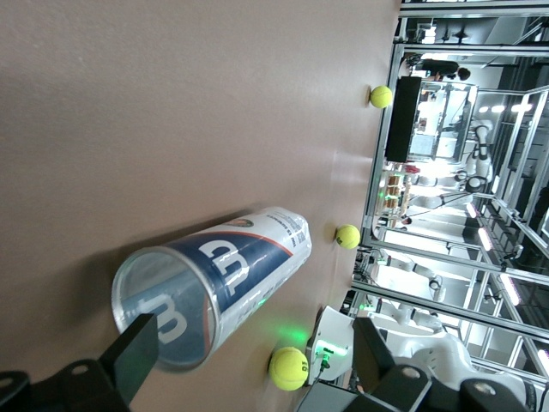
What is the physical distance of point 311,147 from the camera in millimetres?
549

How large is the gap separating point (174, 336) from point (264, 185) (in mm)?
220

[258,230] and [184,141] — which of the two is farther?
[258,230]

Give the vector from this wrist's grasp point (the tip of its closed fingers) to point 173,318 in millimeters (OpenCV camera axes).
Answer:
(-57, 9, 52)

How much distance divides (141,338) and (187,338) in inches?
3.10

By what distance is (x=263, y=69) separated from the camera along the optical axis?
33.7 cm

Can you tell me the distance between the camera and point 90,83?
164mm

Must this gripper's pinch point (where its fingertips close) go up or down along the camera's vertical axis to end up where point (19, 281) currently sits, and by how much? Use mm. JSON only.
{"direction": "up", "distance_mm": 30}

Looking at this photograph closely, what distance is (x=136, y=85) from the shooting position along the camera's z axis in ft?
0.628

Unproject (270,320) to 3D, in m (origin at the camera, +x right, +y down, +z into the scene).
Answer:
(-0.010, 0.172, 0.515)

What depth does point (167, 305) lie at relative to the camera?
0.722 ft

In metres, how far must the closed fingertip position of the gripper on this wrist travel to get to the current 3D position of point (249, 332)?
0.290

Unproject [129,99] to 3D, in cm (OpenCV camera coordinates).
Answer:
(-8.4, -6.3, 18.8)

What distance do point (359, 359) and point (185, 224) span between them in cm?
17.1

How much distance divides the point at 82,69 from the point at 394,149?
204.7 cm

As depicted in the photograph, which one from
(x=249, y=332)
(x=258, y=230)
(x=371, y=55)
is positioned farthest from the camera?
(x=371, y=55)

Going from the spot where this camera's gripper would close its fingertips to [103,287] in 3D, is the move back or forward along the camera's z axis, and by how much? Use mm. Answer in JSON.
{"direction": "forward", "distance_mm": 32}

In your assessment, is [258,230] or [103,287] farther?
[258,230]

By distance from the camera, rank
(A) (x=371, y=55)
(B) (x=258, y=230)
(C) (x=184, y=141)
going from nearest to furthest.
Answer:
(C) (x=184, y=141)
(B) (x=258, y=230)
(A) (x=371, y=55)

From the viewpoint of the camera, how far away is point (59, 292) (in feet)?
0.555

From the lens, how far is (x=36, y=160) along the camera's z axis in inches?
5.78

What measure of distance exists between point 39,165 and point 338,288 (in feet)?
3.749

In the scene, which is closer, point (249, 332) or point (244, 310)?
point (244, 310)

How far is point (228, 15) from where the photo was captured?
262mm

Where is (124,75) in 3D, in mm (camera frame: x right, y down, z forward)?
(-84, -74, 182)

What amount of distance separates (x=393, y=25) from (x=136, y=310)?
1.414m

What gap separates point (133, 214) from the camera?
0.208m
